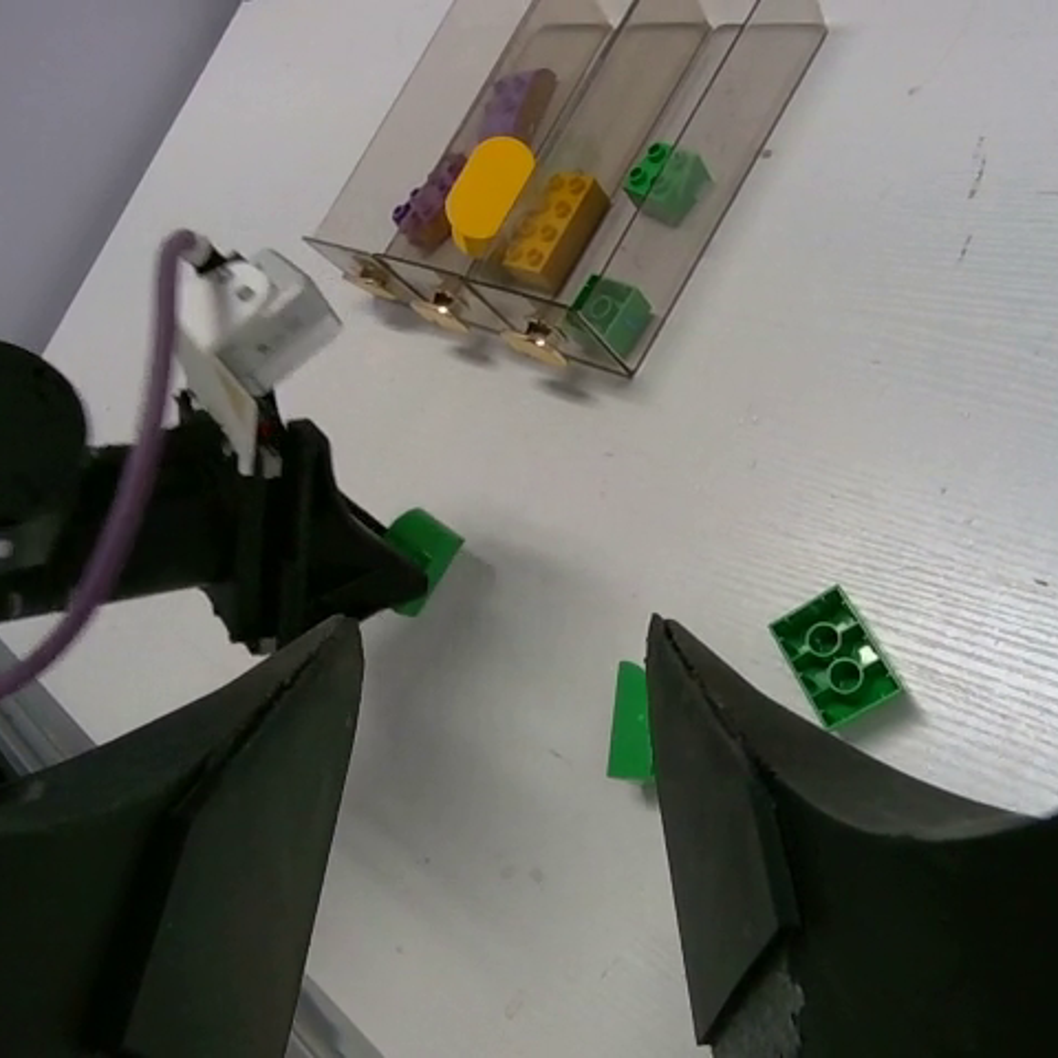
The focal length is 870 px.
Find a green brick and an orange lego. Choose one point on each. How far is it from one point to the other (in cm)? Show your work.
Green brick: at (631, 739), depth ≈ 34.2 cm
Orange lego: at (543, 254), depth ≈ 48.3 cm
Difference in the image plane ≈ 24.2 cm
Depth difference = 48.3 - 34.2 = 14.1 cm
Straight-line distance = √(difference in the image plane² + depth difference²) = √(24.2² + 14.1²) = 28.0 cm
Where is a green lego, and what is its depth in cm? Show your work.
Position in the image: (845, 673)
Edges: (805, 606), (866, 711)
Span in the image = √((866 - 805)² + (711 - 606)²) = 121 px
Physical span ≈ 4.5 cm
Depth = focal length × physical span / span in the image = 870 × 4.5 / 121 = 32.4 cm
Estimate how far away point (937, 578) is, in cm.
33.2
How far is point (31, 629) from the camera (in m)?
0.688
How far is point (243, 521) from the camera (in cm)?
32.4
